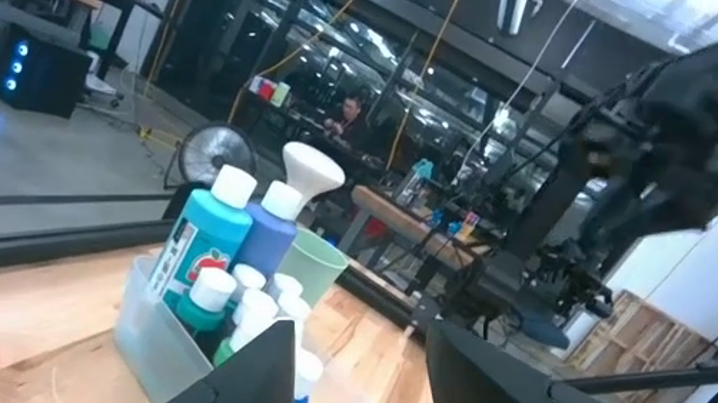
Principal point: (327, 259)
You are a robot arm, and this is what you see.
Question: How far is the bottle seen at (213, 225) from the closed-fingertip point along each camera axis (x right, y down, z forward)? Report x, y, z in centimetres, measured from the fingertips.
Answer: (-8.9, -4.3, 21.5)

